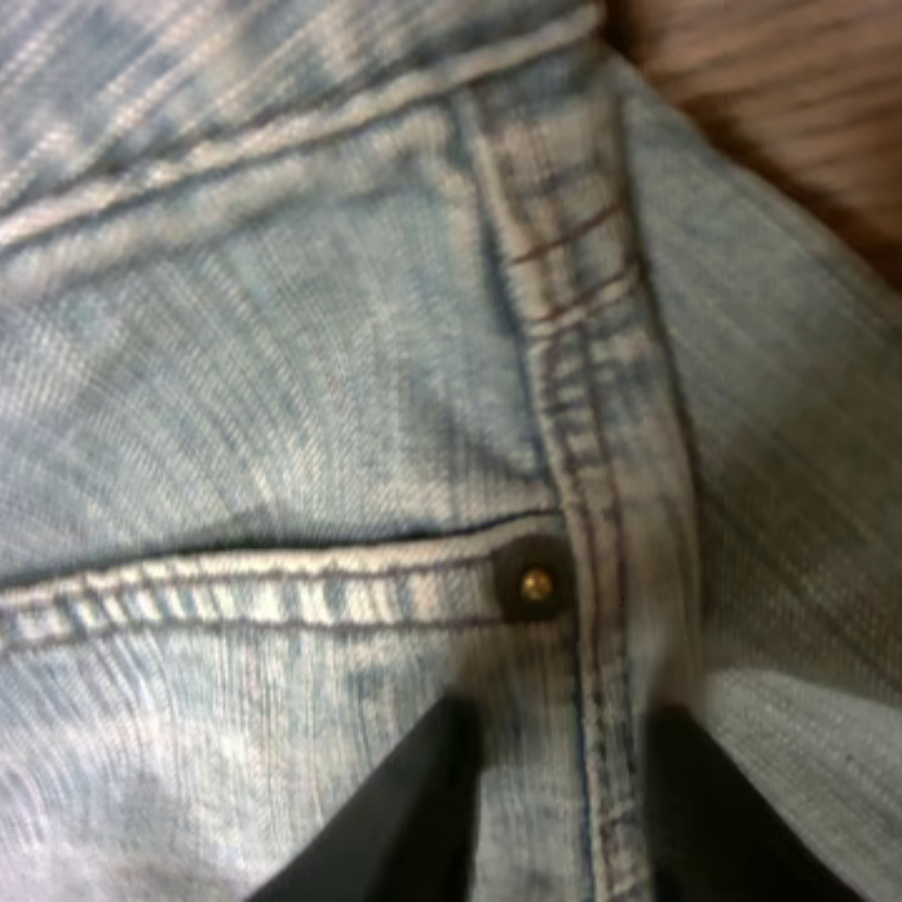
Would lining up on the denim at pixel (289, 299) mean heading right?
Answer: no
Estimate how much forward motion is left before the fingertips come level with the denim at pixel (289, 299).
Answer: 1.6cm.
